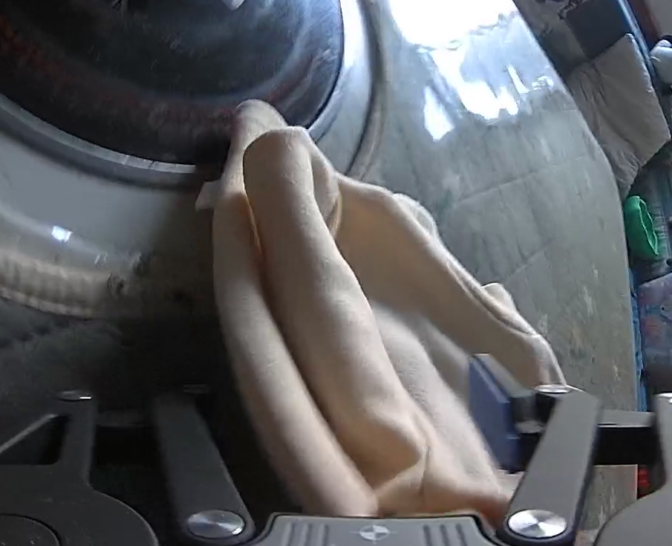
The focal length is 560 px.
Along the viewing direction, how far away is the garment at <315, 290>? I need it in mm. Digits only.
126

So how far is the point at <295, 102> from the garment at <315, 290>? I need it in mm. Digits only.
120

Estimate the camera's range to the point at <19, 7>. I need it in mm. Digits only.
132

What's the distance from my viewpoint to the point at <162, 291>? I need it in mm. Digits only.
156

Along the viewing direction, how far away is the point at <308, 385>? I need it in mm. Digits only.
121

